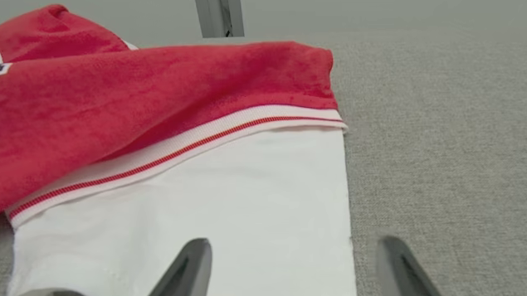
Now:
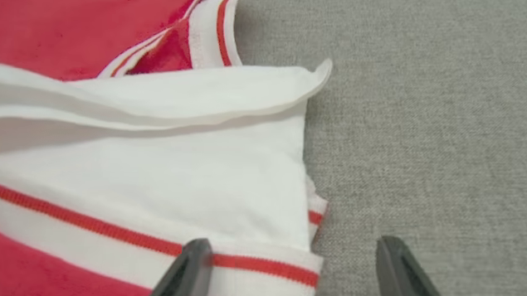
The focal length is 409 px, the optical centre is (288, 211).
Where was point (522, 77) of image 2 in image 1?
[482, 166]
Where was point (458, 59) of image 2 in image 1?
[426, 149]
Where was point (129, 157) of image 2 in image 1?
[132, 255]
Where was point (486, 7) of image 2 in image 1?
[450, 96]
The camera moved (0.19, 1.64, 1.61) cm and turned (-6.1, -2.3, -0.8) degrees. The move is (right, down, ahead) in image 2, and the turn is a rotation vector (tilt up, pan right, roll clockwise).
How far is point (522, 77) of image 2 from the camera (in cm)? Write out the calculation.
Match in image 1: (482, 166)
Lens distortion: small
Without the rotation = (482, 166) rotated by (6.1, 2.3, 0.8) degrees = (507, 123)
Parallax in y = 123 - 77 = 46 px
Pixels from centre = 123 - 211 = -88 px
Depth = (focal length * move down - pixels from centre * move ahead) / parallax = (409 * 1.64 - (-88) * 1.61) / 46 = (670.76 - (-141.68)) / 46 = 812.44 / 46 = 17.7 cm
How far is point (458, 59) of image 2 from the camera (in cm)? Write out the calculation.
Match in image 1: (426, 149)
Lens distortion: small
Without the rotation = (426, 149) rotated by (6.1, 2.3, 0.8) degrees = (449, 104)
Parallax in y = 104 - 59 = 45 px
Pixels from centre = 104 - 211 = -107 px
Depth = (focal length * move down - pixels from centre * move ahead) / parallax = (409 * 1.64 - (-107) * 1.61) / 45 = (670.76 - (-172.27)) / 45 = 843.03 / 45 = 18.7 cm
